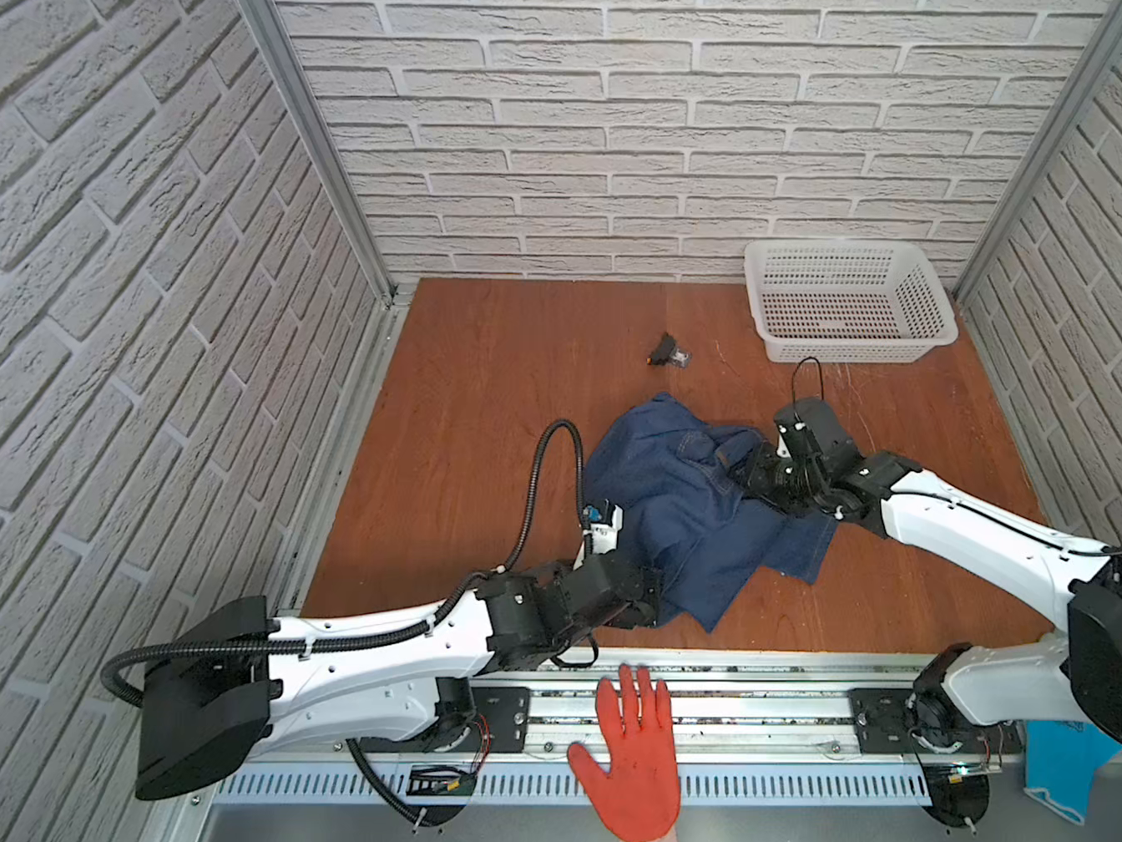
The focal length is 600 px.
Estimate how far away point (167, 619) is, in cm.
70.2
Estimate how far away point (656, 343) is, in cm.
114.8
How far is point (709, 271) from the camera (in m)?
1.256
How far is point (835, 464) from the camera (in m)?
0.670
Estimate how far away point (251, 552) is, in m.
0.854
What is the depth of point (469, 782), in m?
0.718
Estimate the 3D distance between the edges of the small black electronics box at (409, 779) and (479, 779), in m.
0.093
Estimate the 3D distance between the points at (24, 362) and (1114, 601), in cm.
90.2
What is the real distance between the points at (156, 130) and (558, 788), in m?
0.883
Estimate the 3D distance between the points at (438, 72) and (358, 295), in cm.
47.9
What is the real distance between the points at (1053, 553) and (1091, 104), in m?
0.797
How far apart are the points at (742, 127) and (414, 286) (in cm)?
72.6
